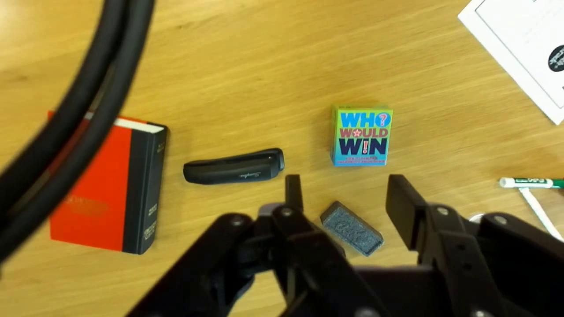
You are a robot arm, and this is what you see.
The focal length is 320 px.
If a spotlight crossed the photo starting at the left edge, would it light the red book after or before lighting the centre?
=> before
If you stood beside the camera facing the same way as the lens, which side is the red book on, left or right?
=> left
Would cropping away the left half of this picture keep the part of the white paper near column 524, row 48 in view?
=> yes
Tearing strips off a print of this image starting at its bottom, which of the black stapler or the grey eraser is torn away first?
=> the grey eraser
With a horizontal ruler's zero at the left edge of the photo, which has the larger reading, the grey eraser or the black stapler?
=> the grey eraser
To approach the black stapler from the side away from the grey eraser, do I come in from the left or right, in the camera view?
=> left
